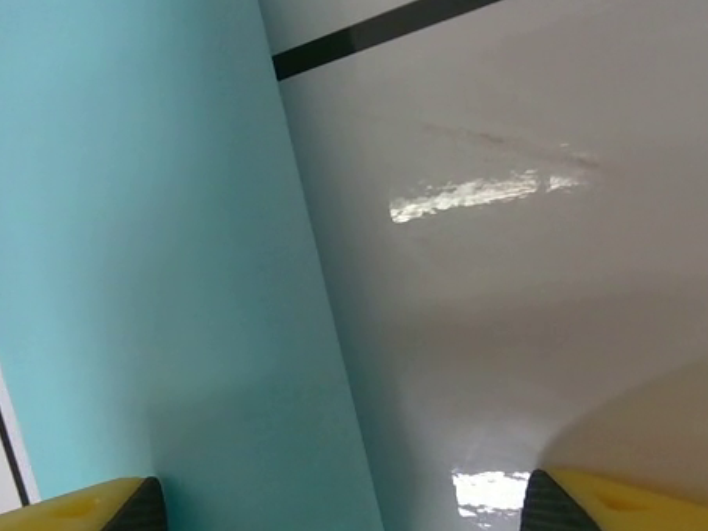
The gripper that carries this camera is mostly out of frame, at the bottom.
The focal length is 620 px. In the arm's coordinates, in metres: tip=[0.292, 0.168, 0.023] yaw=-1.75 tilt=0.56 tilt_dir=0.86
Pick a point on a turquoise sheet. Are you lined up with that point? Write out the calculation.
Turquoise sheet: at (86, 53)
Spot straight below the gripper: (372, 476)
Error right in the image: about -0.054 m
Error up in the image: about 0.072 m
Image right, in the arm's axes = (cos(yaw), sin(yaw)) = (cos(-1.75), sin(-1.75)) = (-0.178, -0.984)
Image up, in the arm's axes = (-sin(yaw), cos(yaw)) = (0.984, -0.178)
Move = error right * image right + error up * image up = -0.054 * (-0.178, -0.984) + 0.072 * (0.984, -0.178) = (0.080, 0.040) m
New position = tip + move = (0.292, 0.168) + (0.080, 0.040) = (0.372, 0.208) m
Distance to move = sqrt(0.080^2 + 0.040^2) = 0.089 m
Lined up (within 0.02 m)? 0.089 >= 0.02, so no
